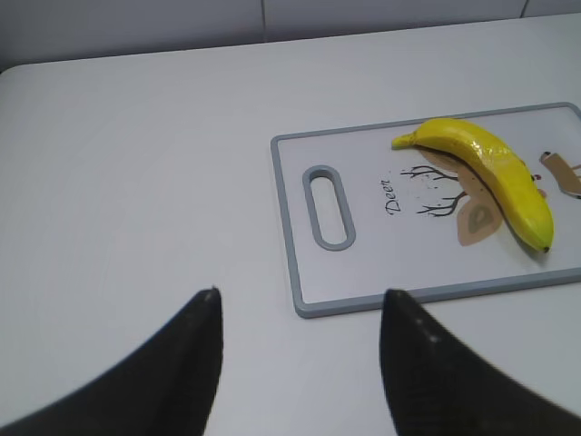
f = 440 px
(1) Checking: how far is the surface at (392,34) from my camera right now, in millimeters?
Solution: 657 mm
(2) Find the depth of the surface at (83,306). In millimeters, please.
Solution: 390 mm
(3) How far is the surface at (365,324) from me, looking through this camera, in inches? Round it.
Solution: 14 in
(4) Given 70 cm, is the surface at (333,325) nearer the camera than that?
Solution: yes
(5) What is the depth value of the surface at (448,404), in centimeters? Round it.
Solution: 7 cm
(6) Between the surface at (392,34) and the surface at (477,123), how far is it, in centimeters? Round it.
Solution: 22 cm
